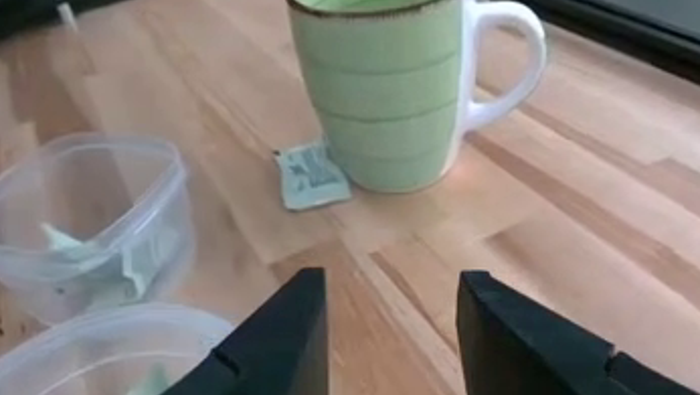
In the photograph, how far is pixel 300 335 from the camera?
0.264 feet

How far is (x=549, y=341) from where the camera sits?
7.9 centimetres

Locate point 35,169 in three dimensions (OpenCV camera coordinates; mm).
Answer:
(-145, -13, 299)

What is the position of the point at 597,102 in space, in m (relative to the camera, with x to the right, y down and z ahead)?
(0.145, -0.056, 0.385)

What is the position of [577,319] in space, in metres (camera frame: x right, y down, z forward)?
(0.089, 0.047, 0.258)

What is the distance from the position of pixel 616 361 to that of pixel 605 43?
0.414 metres

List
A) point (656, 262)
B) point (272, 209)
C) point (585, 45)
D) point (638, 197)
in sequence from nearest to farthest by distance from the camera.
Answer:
1. point (656, 262)
2. point (638, 197)
3. point (272, 209)
4. point (585, 45)

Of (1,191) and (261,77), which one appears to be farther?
(261,77)

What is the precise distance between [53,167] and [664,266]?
0.276 meters

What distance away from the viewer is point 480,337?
0.301 feet

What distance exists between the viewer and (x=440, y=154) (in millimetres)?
327

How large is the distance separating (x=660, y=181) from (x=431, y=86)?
0.125 m

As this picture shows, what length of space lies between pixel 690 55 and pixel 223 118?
292mm

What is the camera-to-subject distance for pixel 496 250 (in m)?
0.296

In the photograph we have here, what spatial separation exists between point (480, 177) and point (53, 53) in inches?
16.26

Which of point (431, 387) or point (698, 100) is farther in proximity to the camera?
point (698, 100)

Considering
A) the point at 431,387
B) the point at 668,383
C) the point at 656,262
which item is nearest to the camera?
the point at 668,383

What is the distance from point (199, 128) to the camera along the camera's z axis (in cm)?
42.4

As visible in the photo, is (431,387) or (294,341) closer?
(294,341)

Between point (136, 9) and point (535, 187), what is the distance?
461mm

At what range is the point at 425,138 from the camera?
314 mm

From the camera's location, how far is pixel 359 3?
332 mm

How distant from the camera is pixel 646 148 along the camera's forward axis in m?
0.342
